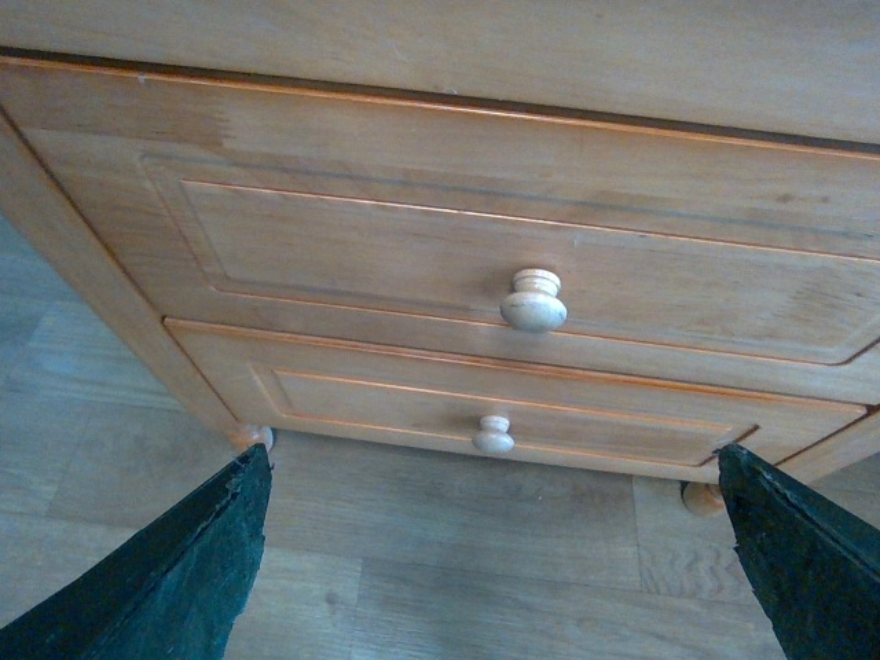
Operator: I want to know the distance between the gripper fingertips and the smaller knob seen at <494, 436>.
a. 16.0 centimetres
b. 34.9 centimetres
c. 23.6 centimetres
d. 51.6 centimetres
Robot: c
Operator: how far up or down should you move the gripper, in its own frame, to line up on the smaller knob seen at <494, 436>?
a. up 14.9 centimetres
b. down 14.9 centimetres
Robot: b
